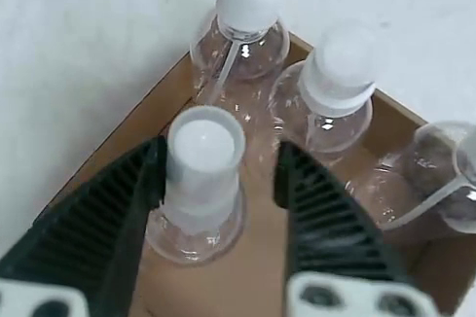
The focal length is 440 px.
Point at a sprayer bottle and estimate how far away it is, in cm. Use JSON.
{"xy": [429, 191], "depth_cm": 16.4}
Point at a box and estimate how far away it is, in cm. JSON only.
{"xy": [231, 296], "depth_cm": 22.5}
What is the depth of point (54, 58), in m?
0.282
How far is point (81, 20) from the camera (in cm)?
29.4
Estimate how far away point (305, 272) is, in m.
0.083
